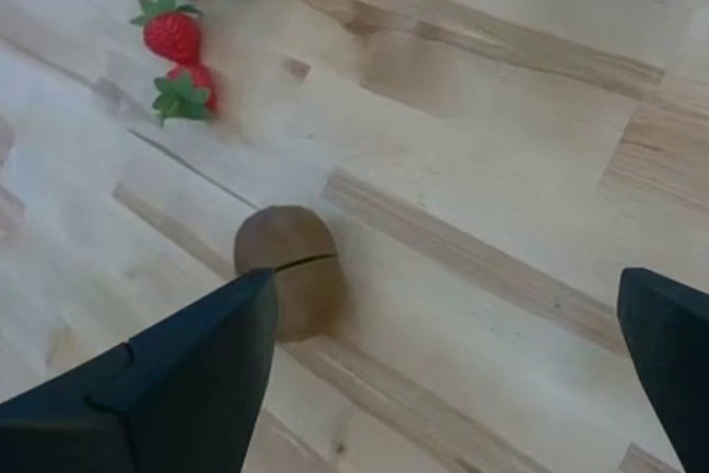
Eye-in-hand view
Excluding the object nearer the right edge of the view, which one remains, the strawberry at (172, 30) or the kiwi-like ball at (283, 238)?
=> the strawberry
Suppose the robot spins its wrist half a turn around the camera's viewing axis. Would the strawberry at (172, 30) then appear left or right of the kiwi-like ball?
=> right
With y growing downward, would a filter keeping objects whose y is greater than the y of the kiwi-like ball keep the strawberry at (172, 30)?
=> no
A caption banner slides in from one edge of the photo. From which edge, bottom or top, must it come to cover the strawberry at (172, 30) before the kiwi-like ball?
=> top
